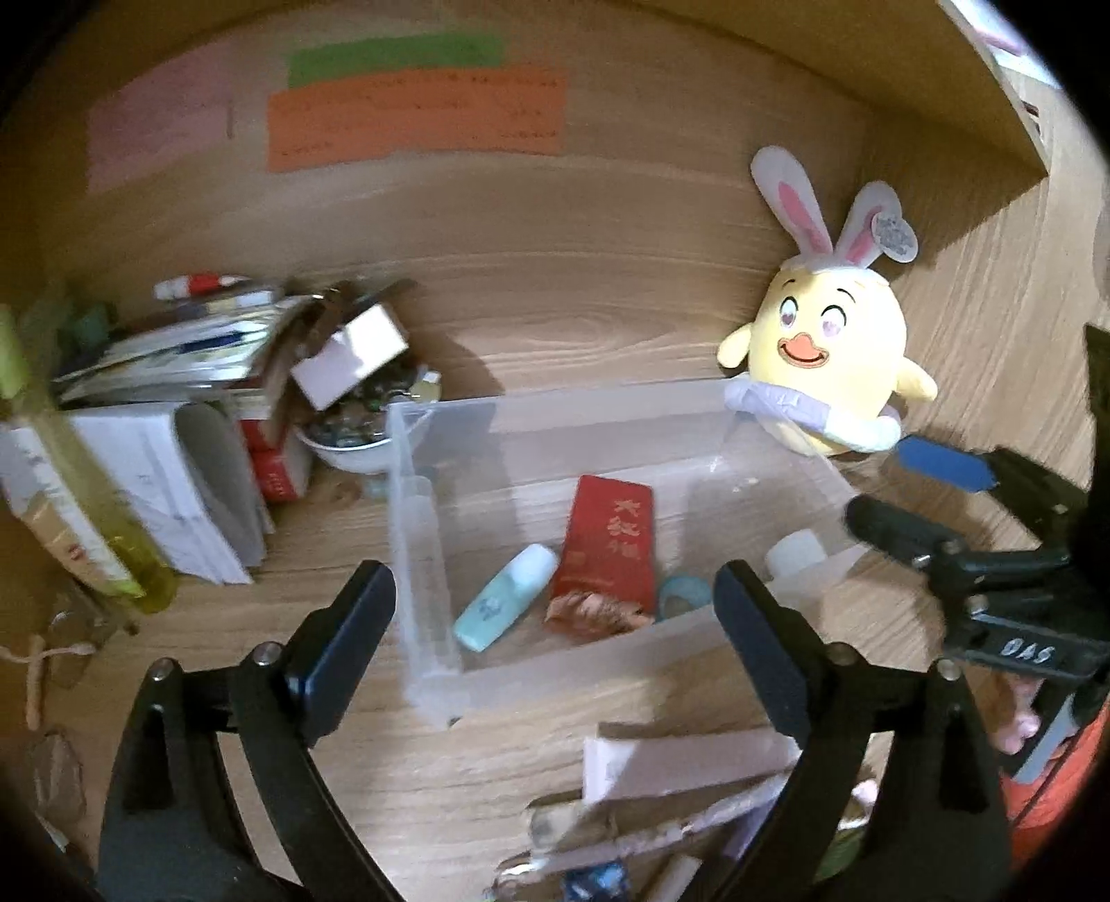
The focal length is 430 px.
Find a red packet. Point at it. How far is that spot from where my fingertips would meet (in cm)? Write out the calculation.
Where the fingertips would meet: at (553, 559), depth ≈ 13.1 cm
Red packet: at (610, 531), depth ≈ 26.3 cm
Forward = object depth − fingertip depth = 26.3 − 13.1 = 13.2 cm
Right of the fingertips ≈ 3.6 cm
Down from the fingertips ≈ 1.7 cm
Total distance = √(forward² + right² + down²) = √(13.2² + 3.6² + 1.7²) = 13.8 cm
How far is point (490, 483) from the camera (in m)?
0.293
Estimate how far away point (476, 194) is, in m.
0.260
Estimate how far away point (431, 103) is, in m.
0.205
